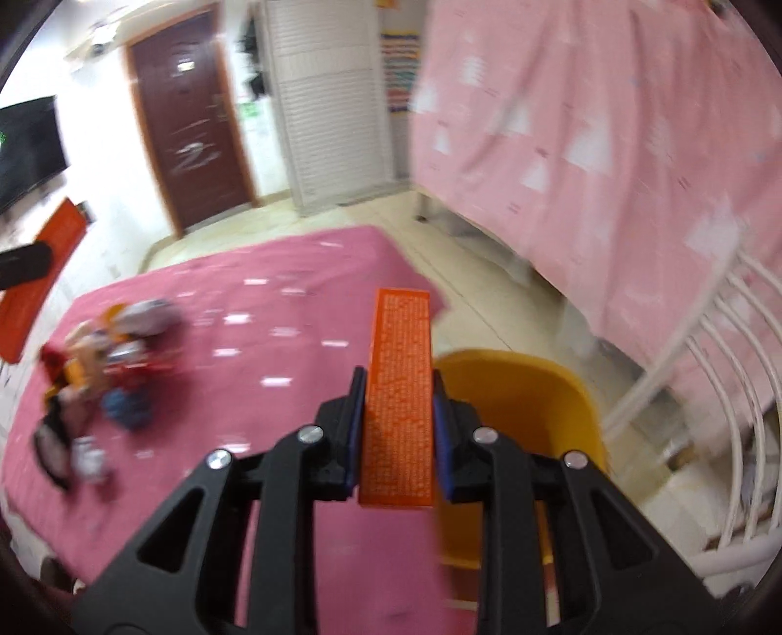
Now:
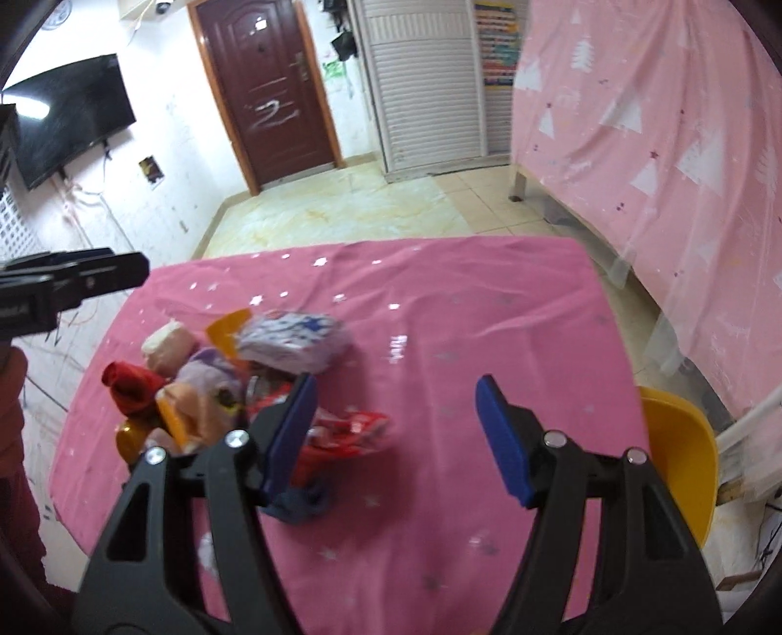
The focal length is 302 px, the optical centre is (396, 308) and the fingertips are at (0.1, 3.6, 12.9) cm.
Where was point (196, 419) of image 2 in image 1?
[85, 369]
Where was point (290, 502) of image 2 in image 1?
[118, 411]
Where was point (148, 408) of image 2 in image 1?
[62, 372]
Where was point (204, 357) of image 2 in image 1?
[94, 332]
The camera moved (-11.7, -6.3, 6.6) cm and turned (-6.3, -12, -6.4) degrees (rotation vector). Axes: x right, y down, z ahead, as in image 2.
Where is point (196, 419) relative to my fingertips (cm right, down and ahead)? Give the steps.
In image 1: (85, 369)
Lens distortion: too large to triangulate
Depth by eye ≈ 13.6 cm
Right of the camera ≈ -11.5 cm
Down from the camera ≈ 6.4 cm
From the fingertips = (right, down, depth) − fingertips = (-11.5, 6.4, 13.6) − (0.1, 3.6, 12.9) = (-11.6, 2.8, 0.7) cm
If I closed now, would that point be between the fingertips? no
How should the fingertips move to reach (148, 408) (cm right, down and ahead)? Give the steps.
In image 1: (62, 372)
Lens distortion: too large to triangulate
Depth by eye ≈ 15.3 cm
Right of the camera ≈ -17.9 cm
Down from the camera ≈ 7.2 cm
From the fingertips = (right, down, depth) − fingertips = (-17.9, 7.2, 15.3) − (0.1, 3.6, 12.9) = (-18.0, 3.6, 2.4) cm
If I closed now, would that point be between the fingertips? no
